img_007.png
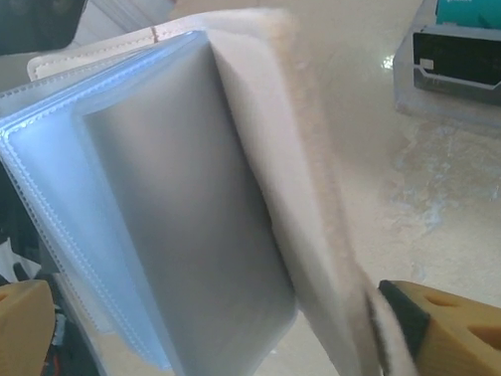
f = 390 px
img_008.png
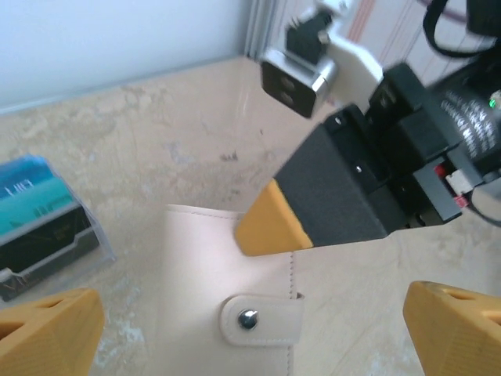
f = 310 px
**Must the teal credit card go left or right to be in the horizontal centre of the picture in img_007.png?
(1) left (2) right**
(1) left

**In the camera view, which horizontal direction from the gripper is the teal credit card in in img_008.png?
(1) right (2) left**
(2) left

